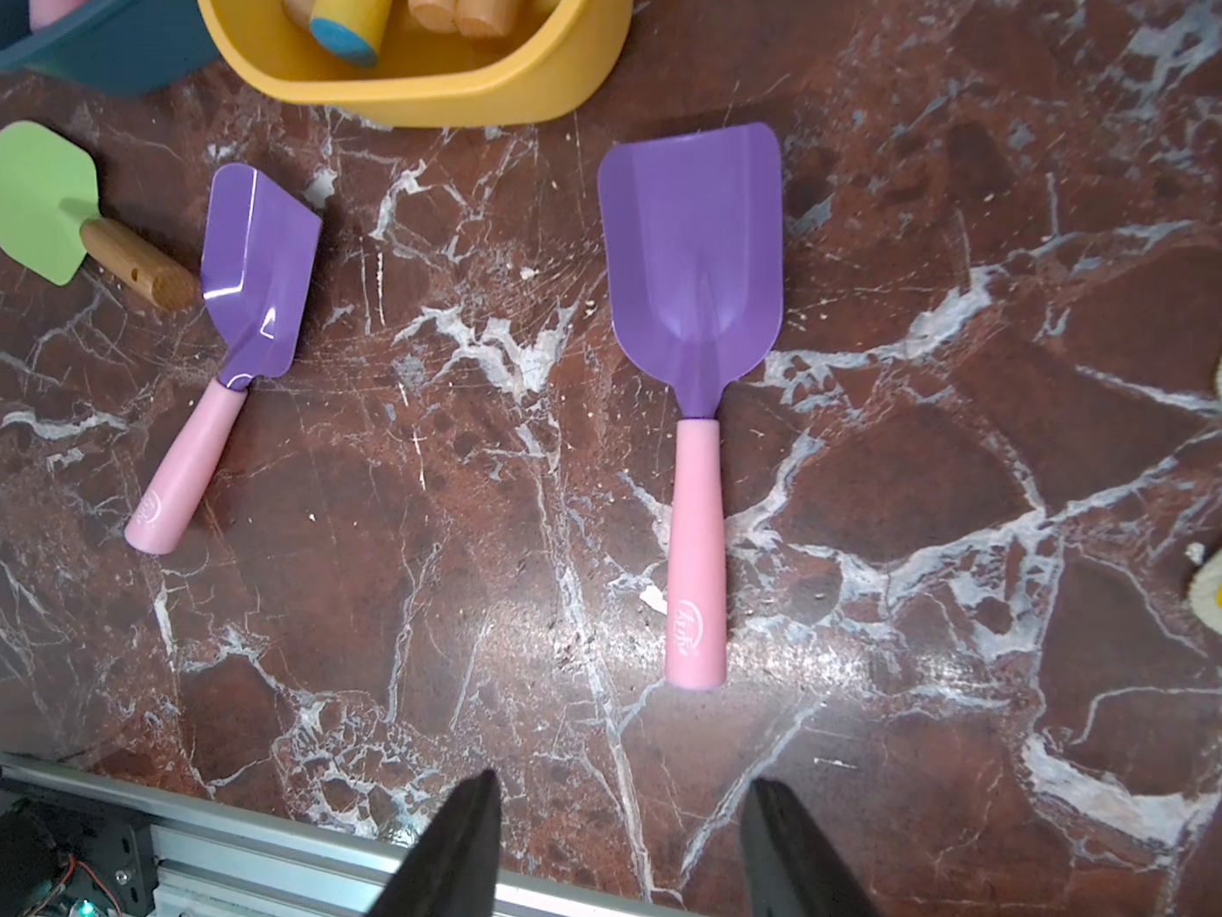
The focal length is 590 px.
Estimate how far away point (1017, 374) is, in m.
0.22
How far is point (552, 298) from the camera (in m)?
0.27
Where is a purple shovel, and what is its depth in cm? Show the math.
Pixel: (263, 227)
Edge pixels: (190, 519), (274, 183)
Size in the image = sqrt((274 - 190)^2 + (519 - 183)^2) = 346 px
True size: about 17.9 cm
Depth = focal length * true size / size in the image = 590 * 17.9 / 346 = 30.5 cm
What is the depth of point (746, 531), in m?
0.25
